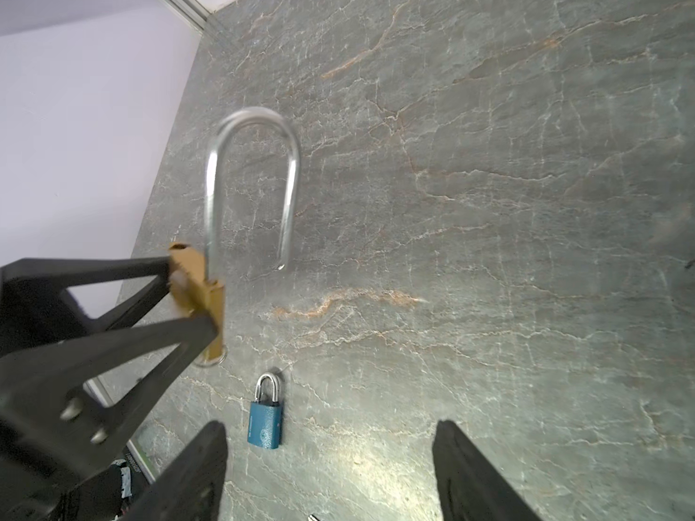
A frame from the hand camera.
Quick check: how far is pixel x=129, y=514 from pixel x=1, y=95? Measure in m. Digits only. 0.710
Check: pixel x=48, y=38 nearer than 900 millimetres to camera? Yep.
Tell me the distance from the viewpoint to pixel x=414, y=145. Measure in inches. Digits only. 11.4
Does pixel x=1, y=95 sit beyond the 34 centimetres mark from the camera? Yep.
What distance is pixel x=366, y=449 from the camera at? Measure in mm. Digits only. 252
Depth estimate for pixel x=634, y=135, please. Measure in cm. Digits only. 20.3
